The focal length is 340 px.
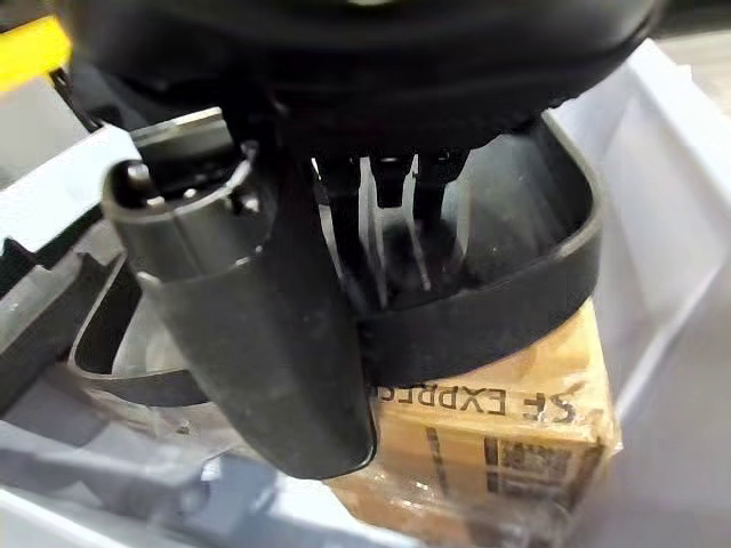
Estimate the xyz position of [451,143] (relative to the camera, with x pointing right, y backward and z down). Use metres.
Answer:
(0.017, -0.068, -0.028)

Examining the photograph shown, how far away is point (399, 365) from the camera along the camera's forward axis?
4.05 inches

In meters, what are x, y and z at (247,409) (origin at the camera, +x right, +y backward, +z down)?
(-0.027, -0.078, 0.028)

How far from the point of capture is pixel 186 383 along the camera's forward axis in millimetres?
150

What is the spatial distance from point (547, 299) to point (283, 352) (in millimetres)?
74

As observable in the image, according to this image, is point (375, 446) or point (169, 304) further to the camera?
point (375, 446)

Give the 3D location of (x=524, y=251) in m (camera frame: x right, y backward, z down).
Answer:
(0.058, -0.125, -0.012)

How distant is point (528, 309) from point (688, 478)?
120mm

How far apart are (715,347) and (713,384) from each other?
0.54 inches

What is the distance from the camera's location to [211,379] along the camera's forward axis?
0.073 meters

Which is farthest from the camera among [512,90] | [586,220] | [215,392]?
[586,220]

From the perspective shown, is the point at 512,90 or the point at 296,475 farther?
the point at 296,475

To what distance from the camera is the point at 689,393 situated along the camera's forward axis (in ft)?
0.459

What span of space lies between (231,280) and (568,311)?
0.097m

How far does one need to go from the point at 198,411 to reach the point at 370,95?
211 mm

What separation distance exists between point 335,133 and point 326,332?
0.041 m

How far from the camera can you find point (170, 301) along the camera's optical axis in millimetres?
61

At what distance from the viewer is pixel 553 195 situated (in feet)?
0.430

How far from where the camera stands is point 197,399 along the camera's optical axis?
6.18 inches

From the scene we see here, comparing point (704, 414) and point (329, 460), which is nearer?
point (329, 460)

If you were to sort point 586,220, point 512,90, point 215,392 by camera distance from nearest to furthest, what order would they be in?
point 512,90
point 215,392
point 586,220

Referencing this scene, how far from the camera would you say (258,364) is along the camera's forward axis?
7.1 centimetres

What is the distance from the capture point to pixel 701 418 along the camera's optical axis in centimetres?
13.3
